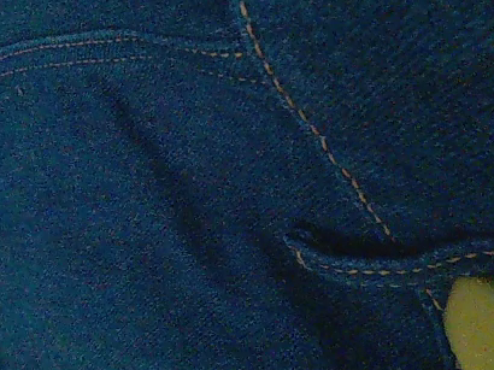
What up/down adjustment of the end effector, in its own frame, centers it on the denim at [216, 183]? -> 0.4 cm up
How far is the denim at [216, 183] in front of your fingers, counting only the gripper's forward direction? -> 3.5 cm
